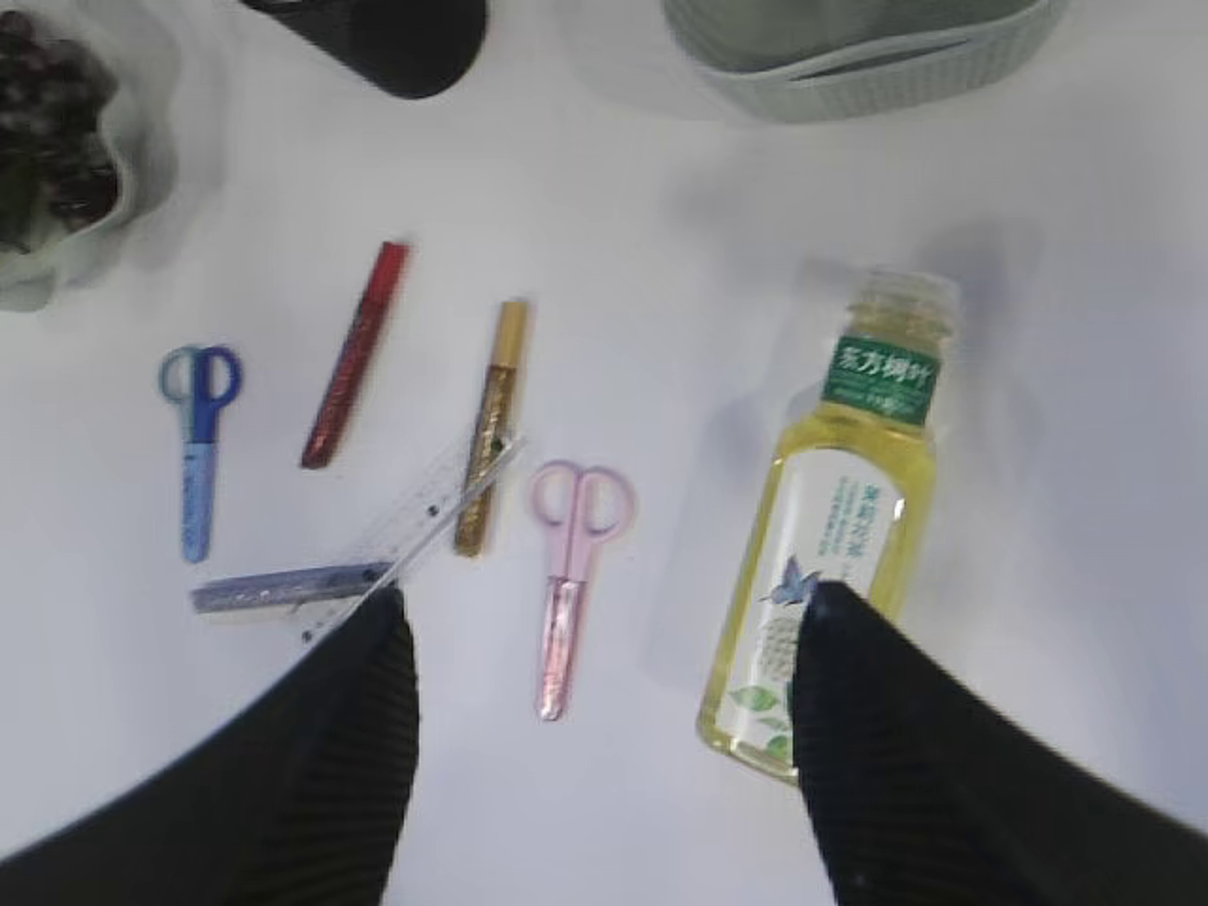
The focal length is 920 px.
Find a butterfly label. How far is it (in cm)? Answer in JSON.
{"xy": [837, 508], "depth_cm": 34.5}
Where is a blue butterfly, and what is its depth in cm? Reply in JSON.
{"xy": [786, 593], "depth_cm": 35.0}
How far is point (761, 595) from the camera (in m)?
0.354
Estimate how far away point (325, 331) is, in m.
0.509
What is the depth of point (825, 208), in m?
0.412
